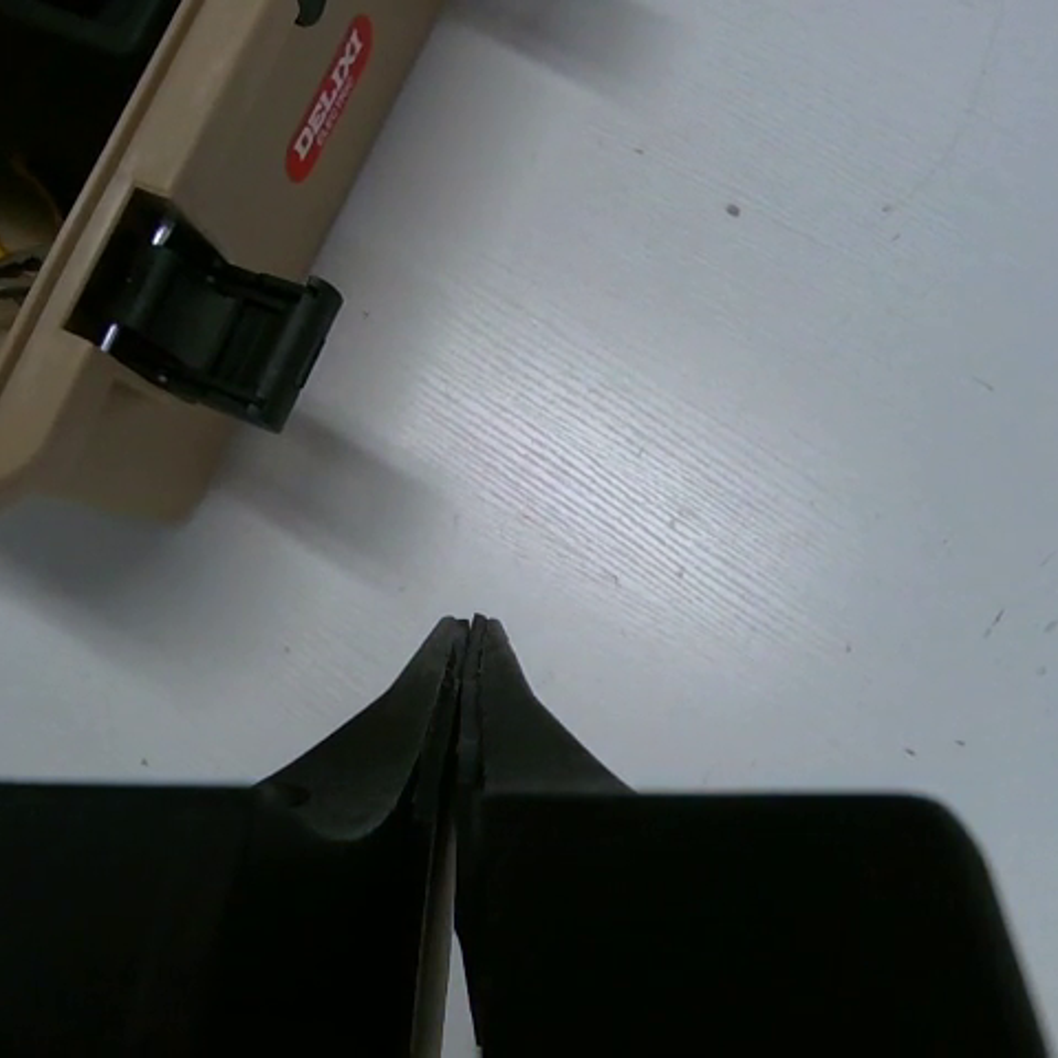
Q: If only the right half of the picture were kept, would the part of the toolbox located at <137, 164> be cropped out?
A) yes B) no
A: A
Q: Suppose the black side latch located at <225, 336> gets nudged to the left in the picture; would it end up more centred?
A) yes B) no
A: B
